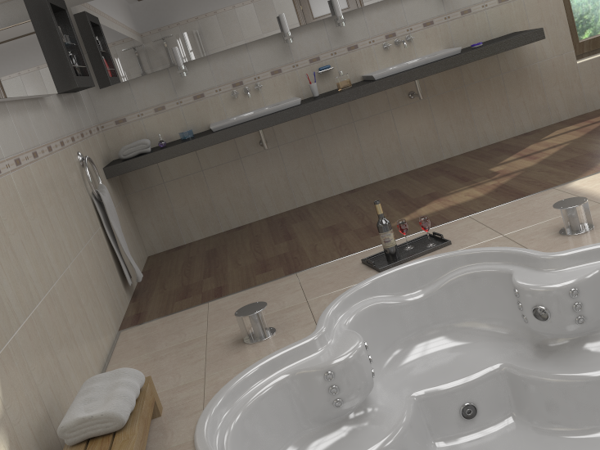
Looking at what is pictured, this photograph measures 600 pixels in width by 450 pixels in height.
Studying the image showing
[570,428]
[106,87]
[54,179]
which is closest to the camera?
[570,428]

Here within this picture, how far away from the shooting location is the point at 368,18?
5395 mm

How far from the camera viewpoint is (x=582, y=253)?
2.98 m

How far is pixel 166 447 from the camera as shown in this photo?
2.48 m

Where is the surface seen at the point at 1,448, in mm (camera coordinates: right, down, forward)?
(-871, 652, 2135)

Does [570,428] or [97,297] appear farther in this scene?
[97,297]

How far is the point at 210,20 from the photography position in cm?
519

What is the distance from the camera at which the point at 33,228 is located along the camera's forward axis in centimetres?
305

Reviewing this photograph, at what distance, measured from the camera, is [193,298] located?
13.5 feet

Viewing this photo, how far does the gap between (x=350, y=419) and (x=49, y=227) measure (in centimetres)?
158

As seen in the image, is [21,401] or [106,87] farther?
[106,87]

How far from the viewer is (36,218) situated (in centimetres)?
313

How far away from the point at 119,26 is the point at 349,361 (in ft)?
11.0

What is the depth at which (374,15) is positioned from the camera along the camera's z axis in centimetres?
540

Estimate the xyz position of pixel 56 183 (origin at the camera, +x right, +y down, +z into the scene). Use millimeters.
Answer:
(-1223, -209, 3640)

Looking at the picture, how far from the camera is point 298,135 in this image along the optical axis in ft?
18.1

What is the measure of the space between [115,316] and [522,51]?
12.0ft

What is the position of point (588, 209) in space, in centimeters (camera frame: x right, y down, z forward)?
(128, -7, 323)

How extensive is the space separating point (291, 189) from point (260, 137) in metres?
0.55

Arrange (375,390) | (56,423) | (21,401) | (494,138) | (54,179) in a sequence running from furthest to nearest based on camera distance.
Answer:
(494,138) > (54,179) > (375,390) > (56,423) > (21,401)

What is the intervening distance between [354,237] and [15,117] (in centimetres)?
199

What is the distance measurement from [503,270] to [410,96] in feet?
8.49

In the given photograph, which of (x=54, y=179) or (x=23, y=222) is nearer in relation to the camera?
(x=23, y=222)
